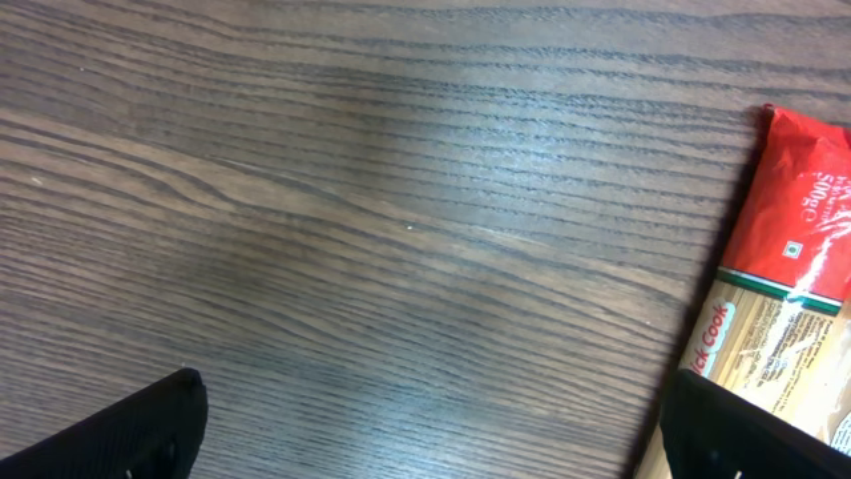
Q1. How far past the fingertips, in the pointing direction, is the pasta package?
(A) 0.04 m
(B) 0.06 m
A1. B

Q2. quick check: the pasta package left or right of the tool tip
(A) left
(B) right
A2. B

